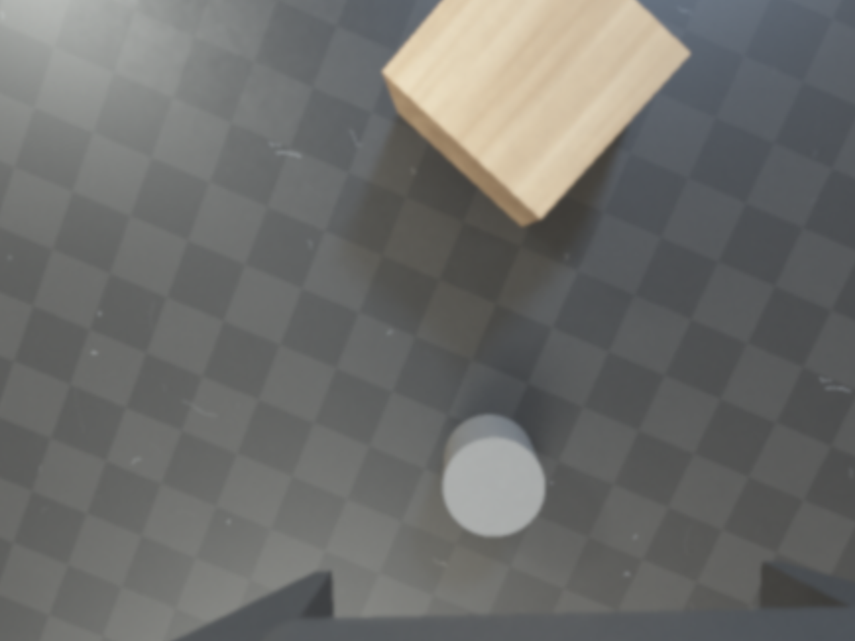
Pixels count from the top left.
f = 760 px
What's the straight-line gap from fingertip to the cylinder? 5.8 centimetres
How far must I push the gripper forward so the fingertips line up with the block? 3.8 centimetres
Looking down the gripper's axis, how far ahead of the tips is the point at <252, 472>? 8.6 centimetres
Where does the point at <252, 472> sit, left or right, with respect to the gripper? Left
